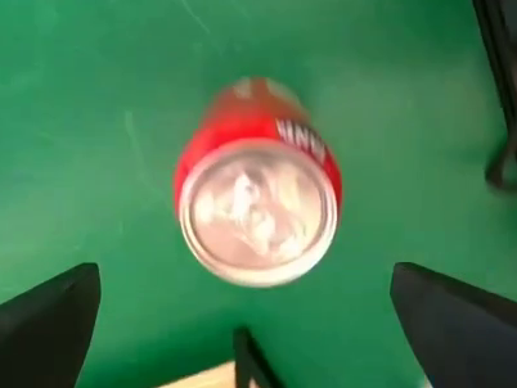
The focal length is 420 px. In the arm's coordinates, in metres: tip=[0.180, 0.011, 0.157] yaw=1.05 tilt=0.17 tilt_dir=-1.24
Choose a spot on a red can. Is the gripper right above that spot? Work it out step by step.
Red can: pixel (257, 184)
Where the gripper would land: (261, 210)
Error right in the image ≈ -0.002 m
Error up in the image ≈ 0.009 m
Image right, in the arm's axes = (cos(yaw), sin(yaw)) = (cos(1.05), sin(1.05)) = (0.498, 0.867)
Image up, in the arm's axes = (-sin(yaw), cos(yaw)) = (-0.867, 0.498)
Move = error right · image right + error up · image up = -0.002 · (0.498, 0.867) + 0.009 · (-0.867, 0.498) = (-0.009, 0.003) m
Target = tip + move = (0.180, 0.011) + (-0.009, 0.003) = (0.171, 0.014) m
Length of the move = √((-0.009)² + 0.003²) = 0.009 m
Lined up (within 0.02 m)? 0.009 < 0.02, so yes
